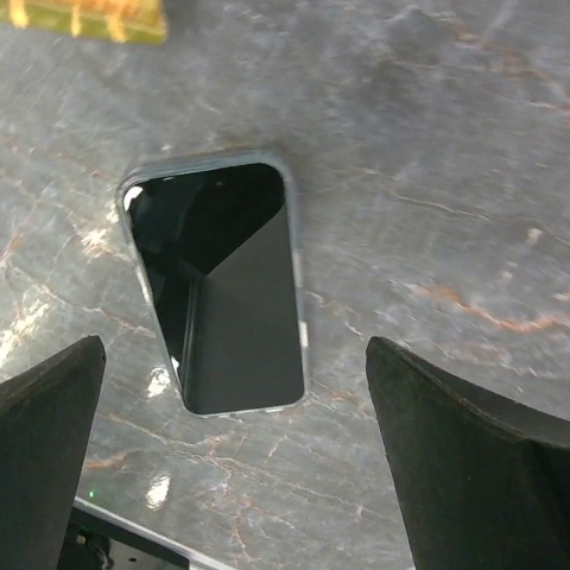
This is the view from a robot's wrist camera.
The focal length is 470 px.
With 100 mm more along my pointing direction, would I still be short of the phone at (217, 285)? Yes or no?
No
